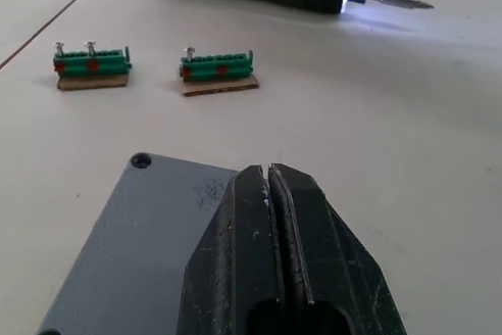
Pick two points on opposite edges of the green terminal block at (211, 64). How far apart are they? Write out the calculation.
True size ≈ 4.6 cm
Endpoints: (181, 64), (251, 64)
Size in the image = 251 - 181 = 70 px
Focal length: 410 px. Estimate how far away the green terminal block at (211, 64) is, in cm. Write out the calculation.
Depth = focal length × true size / size in the image = 410 × 4.6 / 70 = 26.9 cm
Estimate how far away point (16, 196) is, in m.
0.205
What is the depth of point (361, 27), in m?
0.329
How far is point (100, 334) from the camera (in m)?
0.108
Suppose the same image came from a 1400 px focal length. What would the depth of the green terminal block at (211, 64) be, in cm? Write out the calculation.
Depth = focal length × true size / size in the image = 1400 × 4.6 / 70 = 92.0 cm
